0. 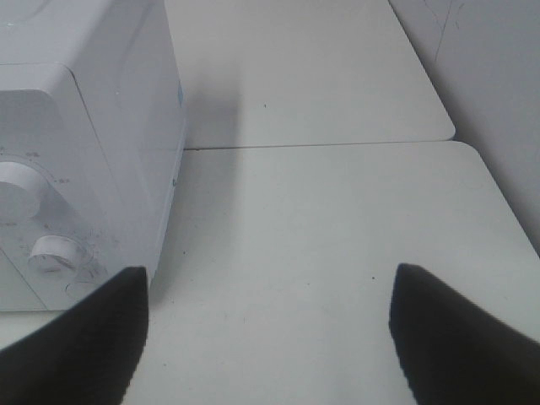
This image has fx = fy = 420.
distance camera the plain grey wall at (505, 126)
52.1 cm.
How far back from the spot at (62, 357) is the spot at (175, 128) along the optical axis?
46.3 cm.
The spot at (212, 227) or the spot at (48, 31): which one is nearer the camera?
The spot at (48, 31).
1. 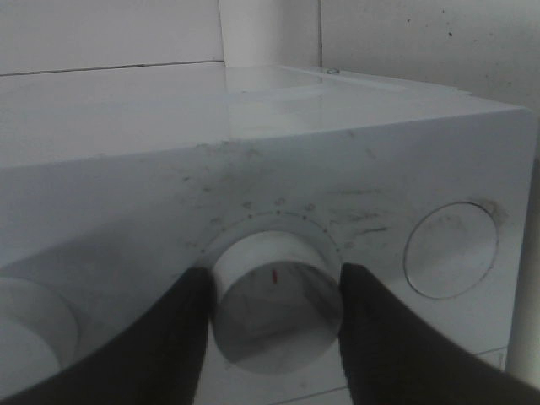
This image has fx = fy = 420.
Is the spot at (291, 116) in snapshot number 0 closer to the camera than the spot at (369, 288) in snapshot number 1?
No.
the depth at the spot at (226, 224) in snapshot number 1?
12.2 cm.
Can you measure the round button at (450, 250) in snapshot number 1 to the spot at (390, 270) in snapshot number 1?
2.2 cm.
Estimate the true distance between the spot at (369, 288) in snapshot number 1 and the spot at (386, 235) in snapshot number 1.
3.8 cm.
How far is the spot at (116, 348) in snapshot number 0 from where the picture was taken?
9.6 cm.
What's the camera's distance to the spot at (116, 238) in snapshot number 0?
32.9 cm.
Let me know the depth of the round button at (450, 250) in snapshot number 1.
14.1 cm.
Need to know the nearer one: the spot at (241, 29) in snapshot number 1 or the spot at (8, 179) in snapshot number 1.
The spot at (8, 179) in snapshot number 1.
